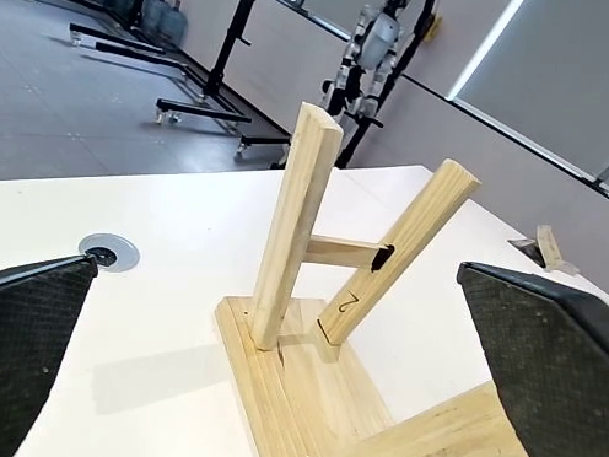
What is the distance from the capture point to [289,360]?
34.8cm

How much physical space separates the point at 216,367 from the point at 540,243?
110.6 cm

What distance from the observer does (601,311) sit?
0.066 metres

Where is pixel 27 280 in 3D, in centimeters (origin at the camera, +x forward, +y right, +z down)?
(7.0, -5.4, 1.0)

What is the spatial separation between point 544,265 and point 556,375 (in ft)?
4.015

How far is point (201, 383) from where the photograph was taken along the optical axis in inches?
12.31

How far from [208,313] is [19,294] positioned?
323 millimetres

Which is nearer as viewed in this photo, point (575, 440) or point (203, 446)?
point (575, 440)

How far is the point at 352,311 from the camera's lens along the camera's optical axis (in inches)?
15.11

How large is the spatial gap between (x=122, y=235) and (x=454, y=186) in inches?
13.57

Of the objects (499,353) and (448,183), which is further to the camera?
(448,183)

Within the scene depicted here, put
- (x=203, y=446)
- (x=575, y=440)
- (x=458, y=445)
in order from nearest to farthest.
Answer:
(x=575, y=440) → (x=458, y=445) → (x=203, y=446)

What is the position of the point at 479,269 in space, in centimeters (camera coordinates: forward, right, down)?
(8.9, 4.1, 1.0)

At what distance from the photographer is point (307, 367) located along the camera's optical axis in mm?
351

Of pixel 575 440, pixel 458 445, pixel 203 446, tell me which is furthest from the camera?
pixel 203 446

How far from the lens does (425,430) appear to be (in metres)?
0.182

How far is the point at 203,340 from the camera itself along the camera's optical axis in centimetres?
34.8

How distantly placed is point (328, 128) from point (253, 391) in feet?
0.713

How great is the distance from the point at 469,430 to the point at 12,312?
0.574 feet

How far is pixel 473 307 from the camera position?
0.092 meters

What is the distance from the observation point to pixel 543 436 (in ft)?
0.226

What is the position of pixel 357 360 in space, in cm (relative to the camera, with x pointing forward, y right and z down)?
(39.6, 5.6, 14.1)

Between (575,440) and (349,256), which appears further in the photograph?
(349,256)
